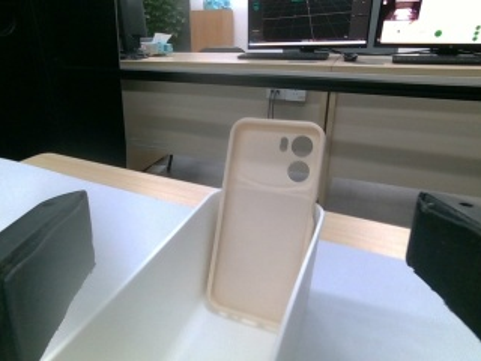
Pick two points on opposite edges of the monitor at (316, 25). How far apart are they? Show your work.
Physical size ~ 58.5 cm
Opposite edges: (248, 25), (369, 25)
Size in the image = 369 - 248 = 121 px
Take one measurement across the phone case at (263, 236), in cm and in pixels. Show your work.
Physical size ~ 17.2 cm
Opposite edges: (250, 321), (281, 120)
Size in the image = sqrt((281 - 250)**2 + (321 - 120)**2) = 203 px
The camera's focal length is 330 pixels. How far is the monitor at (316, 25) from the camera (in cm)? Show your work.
Distance = focal length * physical size / size in the image = 330 * 58.5 / 121 = 159.5 cm
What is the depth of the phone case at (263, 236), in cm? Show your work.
Distance = focal length * physical size / size in the image = 330 * 17.2 / 203 = 28.0 cm
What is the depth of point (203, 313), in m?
0.285
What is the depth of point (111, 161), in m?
1.557
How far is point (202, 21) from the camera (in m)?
4.420
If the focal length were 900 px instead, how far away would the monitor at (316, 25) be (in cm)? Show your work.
Distance = focal length * physical size / size in the image = 900 * 58.5 / 121 = 435.1 cm
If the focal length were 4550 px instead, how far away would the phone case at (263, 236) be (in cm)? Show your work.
Distance = focal length * physical size / size in the image = 4550 * 17.2 / 203 = 385.5 cm
